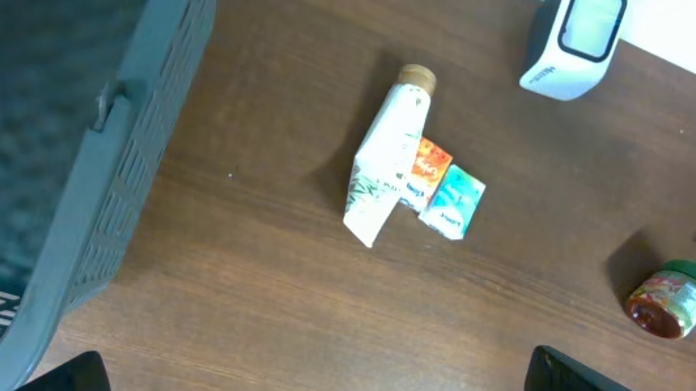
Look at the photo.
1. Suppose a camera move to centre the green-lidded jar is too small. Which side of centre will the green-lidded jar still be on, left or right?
right
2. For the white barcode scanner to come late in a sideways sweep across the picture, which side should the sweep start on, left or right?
left
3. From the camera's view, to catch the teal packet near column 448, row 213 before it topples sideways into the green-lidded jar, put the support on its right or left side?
right
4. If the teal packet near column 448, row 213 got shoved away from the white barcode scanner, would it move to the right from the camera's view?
no
